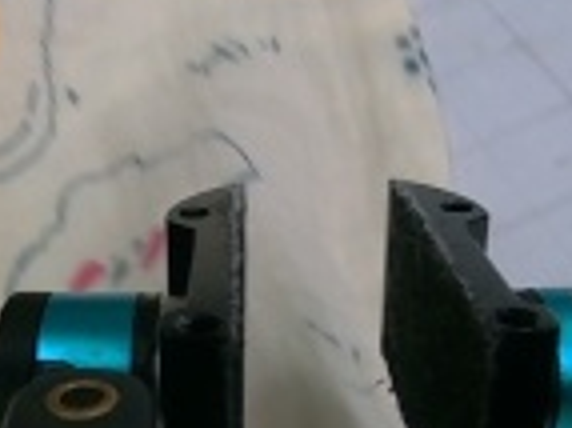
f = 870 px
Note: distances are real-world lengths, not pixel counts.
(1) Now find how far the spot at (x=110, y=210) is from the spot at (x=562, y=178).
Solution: 3.5in.
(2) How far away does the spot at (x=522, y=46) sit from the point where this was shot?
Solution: 7.5in.
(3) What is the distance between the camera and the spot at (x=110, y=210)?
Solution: 6.7in.
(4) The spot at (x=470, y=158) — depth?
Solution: 6.9in.
